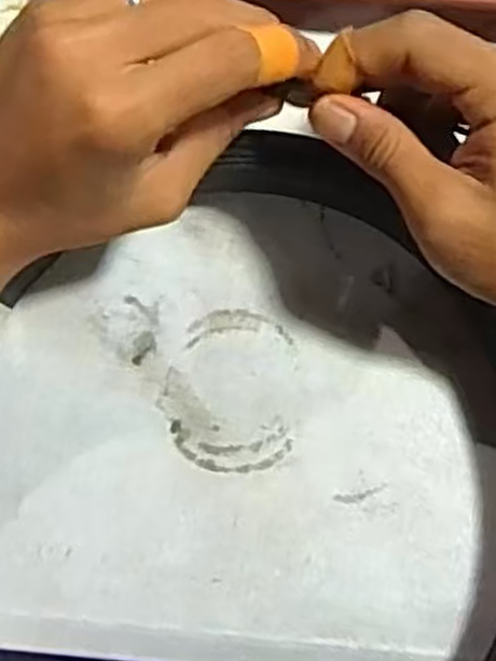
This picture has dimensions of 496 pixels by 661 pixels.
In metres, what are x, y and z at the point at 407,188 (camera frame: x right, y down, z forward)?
(0.053, -0.048, 0.280)

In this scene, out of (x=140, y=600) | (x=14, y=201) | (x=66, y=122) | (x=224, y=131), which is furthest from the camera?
(x=140, y=600)

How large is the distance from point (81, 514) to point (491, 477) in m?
0.162

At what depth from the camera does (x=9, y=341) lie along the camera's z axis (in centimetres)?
36.3

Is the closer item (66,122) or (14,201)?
(66,122)

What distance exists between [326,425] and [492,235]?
0.388ft

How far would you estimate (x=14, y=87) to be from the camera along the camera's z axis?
254 mm

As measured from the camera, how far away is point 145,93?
242 mm

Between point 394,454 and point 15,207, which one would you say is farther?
point 394,454

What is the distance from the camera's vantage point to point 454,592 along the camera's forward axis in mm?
342

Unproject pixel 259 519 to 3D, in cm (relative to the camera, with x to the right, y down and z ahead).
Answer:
(0.5, 7.2, 35.0)

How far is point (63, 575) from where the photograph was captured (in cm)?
34.6

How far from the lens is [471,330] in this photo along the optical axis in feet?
1.170

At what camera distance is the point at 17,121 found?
256 mm

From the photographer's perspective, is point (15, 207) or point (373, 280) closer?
point (15, 207)

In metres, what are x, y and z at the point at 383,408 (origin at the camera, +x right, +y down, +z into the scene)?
(0.056, 0.031, 0.357)

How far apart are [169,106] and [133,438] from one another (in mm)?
157

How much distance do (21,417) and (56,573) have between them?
61 mm

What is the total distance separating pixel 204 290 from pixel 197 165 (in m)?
0.080

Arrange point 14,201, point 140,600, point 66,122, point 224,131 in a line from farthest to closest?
point 140,600 > point 224,131 > point 14,201 > point 66,122

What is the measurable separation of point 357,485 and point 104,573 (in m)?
0.104

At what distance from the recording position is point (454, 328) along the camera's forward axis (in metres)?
0.359

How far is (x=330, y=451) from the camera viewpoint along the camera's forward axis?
354mm
